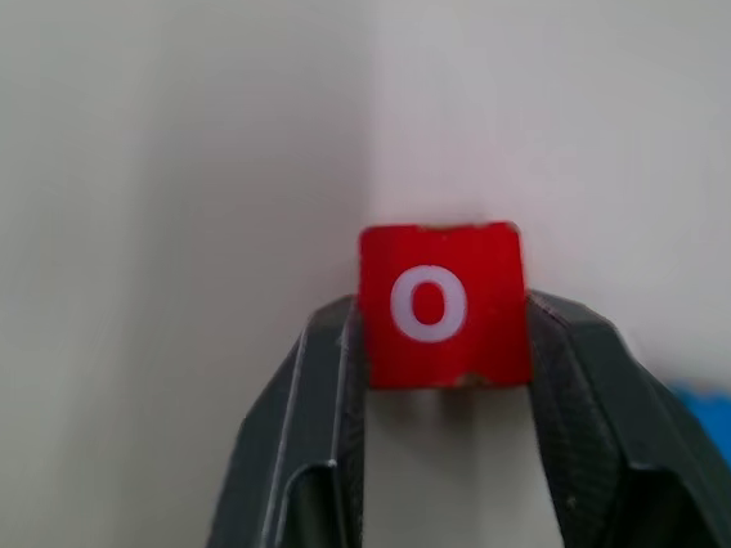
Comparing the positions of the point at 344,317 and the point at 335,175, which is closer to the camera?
the point at 344,317

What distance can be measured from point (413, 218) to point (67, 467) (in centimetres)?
8.6

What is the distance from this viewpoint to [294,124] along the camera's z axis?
0.116 m

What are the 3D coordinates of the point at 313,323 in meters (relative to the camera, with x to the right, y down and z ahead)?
(-0.009, 0.008, 0.085)

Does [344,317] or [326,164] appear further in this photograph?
[326,164]

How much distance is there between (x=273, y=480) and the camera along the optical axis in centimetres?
6.0

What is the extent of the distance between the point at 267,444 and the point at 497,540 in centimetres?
5.2

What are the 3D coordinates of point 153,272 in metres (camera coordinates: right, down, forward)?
(-0.046, 0.000, 0.110)

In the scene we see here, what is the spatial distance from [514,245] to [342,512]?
0.057 m

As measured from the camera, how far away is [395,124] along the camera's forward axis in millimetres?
116

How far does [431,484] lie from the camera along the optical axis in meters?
0.094

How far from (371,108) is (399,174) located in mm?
18

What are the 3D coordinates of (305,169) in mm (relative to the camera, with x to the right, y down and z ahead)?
(-13, -23, 114)

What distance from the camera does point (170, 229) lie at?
113 mm

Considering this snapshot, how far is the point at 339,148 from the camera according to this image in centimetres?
11.4

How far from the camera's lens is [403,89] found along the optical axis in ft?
0.385

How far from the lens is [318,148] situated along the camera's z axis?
0.115 metres

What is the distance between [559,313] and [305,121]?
70 millimetres

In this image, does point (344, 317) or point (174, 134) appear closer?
point (344, 317)

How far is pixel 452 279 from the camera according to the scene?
0.314 feet
